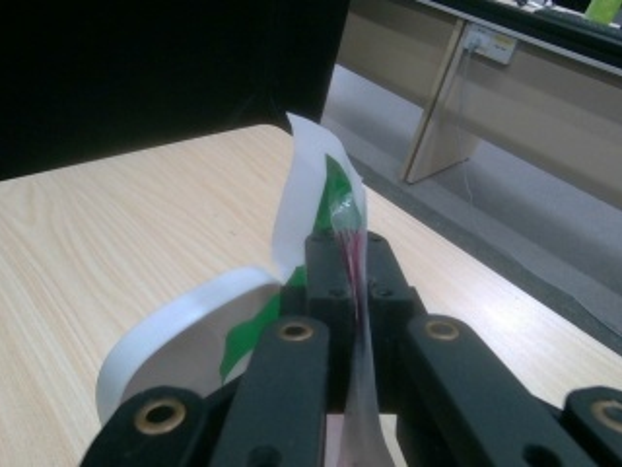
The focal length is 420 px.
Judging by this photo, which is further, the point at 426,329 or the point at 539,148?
the point at 539,148

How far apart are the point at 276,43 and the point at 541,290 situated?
1.267 m

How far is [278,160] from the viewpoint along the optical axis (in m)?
0.572

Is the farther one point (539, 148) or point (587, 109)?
point (539, 148)

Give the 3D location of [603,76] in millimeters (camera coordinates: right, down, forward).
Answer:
(881, -472, 1284)

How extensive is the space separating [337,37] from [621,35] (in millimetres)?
771

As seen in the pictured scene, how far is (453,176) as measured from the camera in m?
2.107

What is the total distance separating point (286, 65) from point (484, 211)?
3.828 ft

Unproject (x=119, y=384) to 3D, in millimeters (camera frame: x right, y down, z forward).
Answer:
(-54, 43, 117)

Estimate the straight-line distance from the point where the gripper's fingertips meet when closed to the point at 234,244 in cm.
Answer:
32.3

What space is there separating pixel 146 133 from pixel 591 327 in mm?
1550

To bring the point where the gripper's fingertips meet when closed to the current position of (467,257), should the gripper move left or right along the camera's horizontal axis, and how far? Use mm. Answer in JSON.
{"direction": "right", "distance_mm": 172}

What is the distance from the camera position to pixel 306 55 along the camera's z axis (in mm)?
1260

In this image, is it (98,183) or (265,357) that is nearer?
(265,357)

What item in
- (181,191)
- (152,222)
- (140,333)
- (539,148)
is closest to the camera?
(140,333)

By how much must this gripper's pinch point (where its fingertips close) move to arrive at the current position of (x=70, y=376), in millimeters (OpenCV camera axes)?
(-173, 91, 175)

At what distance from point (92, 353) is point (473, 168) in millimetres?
2212

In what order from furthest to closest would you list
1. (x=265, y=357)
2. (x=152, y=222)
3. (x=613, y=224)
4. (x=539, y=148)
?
(x=613, y=224)
(x=539, y=148)
(x=152, y=222)
(x=265, y=357)

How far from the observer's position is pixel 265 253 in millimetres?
423

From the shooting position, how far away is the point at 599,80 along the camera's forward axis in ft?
4.253

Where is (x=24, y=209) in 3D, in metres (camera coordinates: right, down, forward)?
(-0.279, -0.024, 0.401)

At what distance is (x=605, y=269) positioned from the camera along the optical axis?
175.8 centimetres

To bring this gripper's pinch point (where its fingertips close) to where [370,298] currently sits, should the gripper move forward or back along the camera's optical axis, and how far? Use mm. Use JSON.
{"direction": "back", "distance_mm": 30}

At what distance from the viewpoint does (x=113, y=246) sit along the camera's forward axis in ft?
1.275

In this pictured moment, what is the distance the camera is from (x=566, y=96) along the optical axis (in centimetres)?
137.3

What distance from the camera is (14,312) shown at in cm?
31.5

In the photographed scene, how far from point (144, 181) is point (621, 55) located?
1174 millimetres
